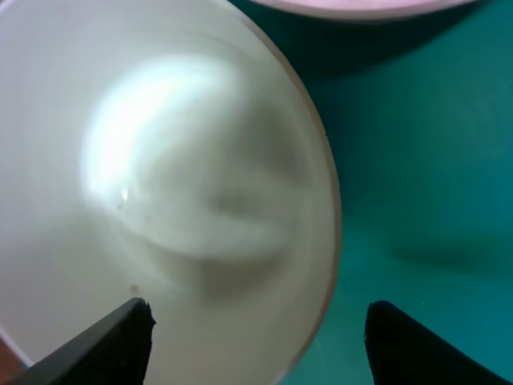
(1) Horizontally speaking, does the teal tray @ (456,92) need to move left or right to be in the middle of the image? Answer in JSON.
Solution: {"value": "left"}
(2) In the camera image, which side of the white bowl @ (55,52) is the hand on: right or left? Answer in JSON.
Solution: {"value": "right"}
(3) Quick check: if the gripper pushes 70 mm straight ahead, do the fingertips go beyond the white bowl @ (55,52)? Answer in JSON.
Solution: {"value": true}
